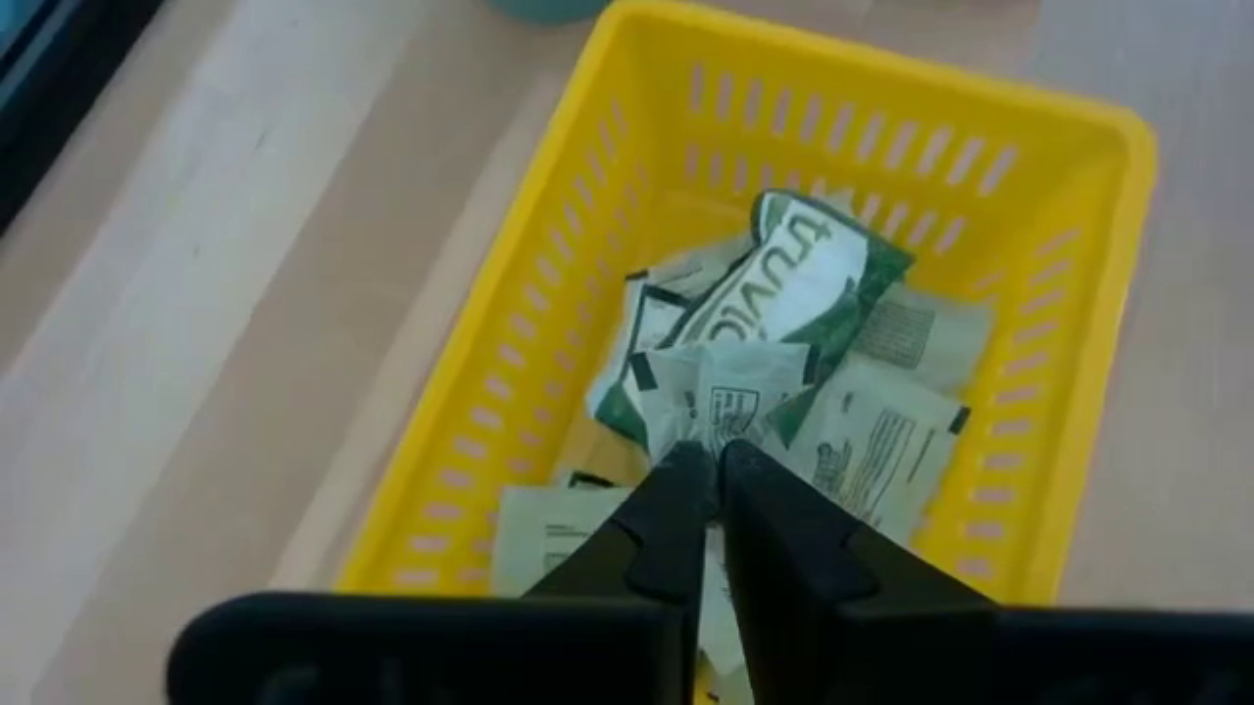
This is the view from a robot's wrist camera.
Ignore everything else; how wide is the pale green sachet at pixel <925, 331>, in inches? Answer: 1.0 inches
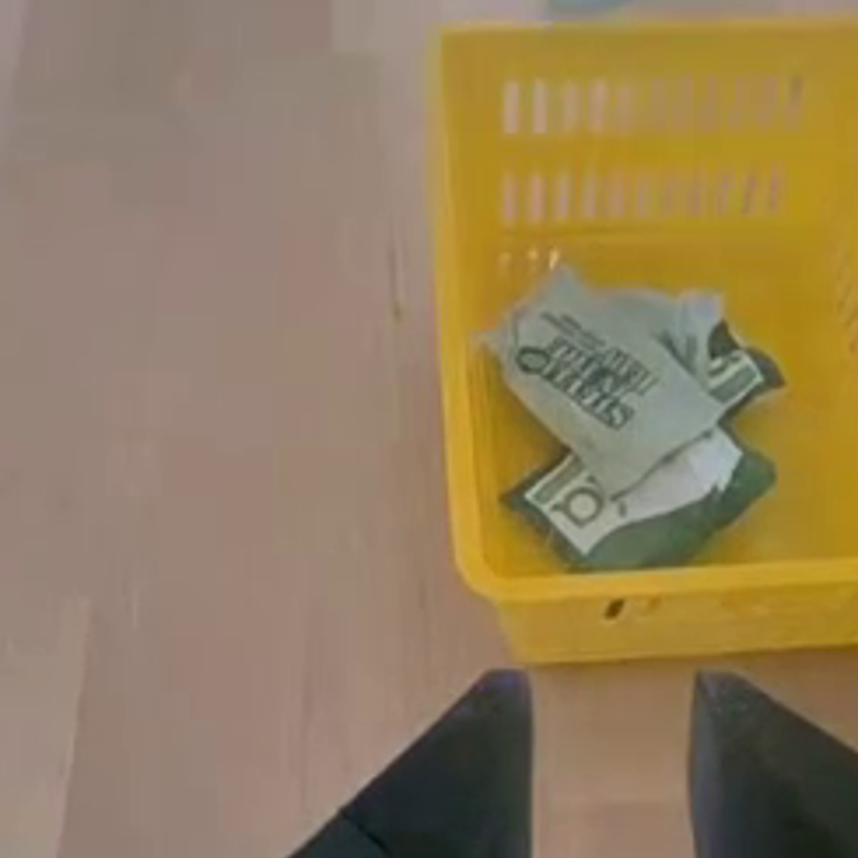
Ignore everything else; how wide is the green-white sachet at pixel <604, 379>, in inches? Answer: 1.4 inches
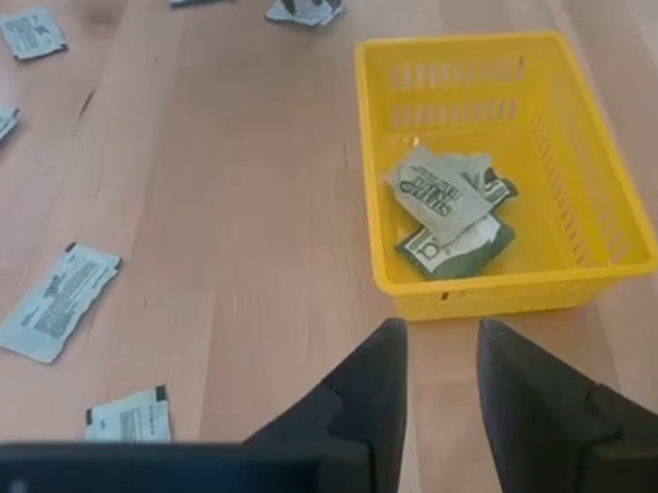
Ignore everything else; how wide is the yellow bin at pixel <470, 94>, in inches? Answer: 4.5 inches
